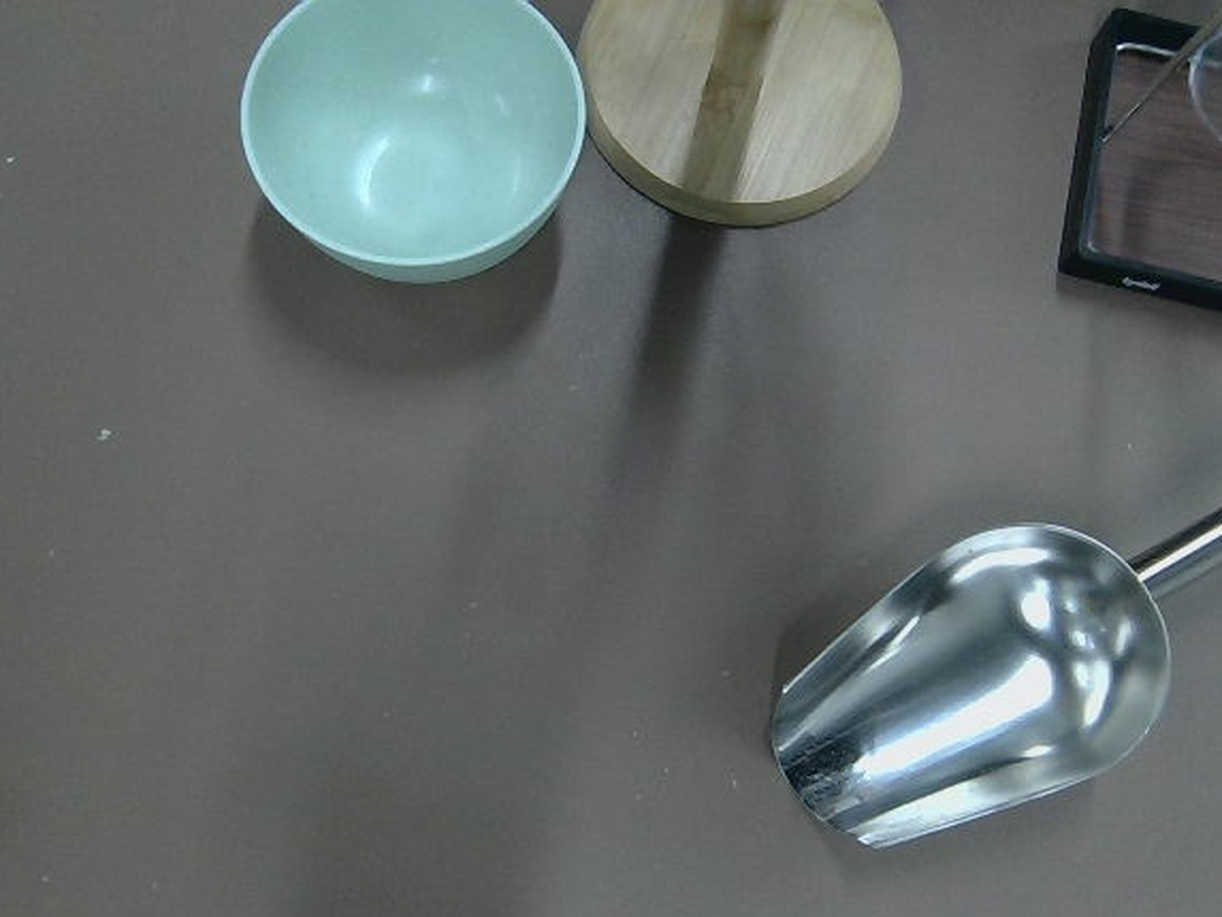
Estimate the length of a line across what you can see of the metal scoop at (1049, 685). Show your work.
Actual size: about 9.7 cm
Opposite edges: (998, 530), (1082, 781)
Size in pixels = sqrt((1082 - 998)^2 + (781 - 530)^2) = 265 px
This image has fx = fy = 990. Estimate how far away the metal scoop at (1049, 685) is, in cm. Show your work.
Distance from the camera = focal length * actual size / size in pixels = 990 * 9.7 / 265 = 36.2 cm
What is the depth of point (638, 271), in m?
0.437
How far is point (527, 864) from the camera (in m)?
0.379
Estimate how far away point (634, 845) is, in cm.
38.2
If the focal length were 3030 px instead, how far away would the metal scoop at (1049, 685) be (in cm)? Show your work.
Distance from the camera = focal length * actual size / size in pixels = 3030 * 9.7 / 265 = 110.9 cm
